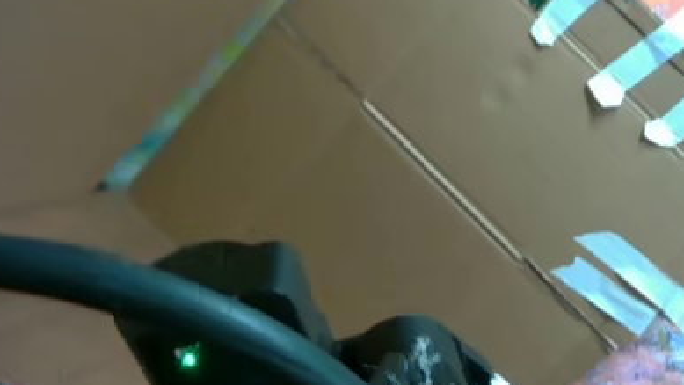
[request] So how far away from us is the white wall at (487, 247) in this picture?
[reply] I can't see the white wall here.
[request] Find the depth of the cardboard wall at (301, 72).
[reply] around 101.5 cm
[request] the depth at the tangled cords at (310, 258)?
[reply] No tangled cords in view, so I can't say.
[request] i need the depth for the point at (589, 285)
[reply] around 92.8 cm
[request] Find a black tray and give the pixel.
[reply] I can't answer that: there isn't a black tray in the photo.
